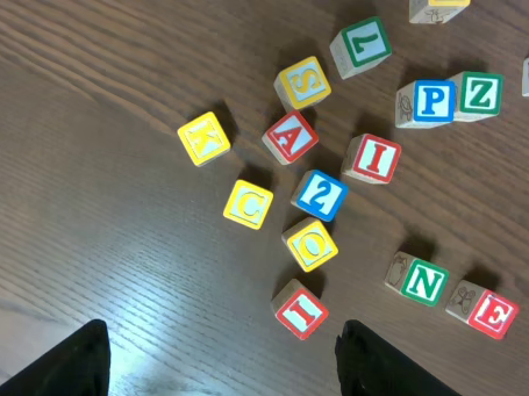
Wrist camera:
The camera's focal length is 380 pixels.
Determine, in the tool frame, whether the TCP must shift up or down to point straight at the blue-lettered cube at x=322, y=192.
down
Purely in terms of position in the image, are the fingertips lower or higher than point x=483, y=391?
higher
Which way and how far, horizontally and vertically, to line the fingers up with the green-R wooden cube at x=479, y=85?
18.8 centimetres to the right, 3.4 centimetres up
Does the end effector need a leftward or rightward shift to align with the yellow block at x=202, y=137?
left
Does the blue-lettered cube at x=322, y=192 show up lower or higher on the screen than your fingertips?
higher
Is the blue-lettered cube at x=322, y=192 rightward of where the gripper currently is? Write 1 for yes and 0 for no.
1
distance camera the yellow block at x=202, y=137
27.6 centimetres
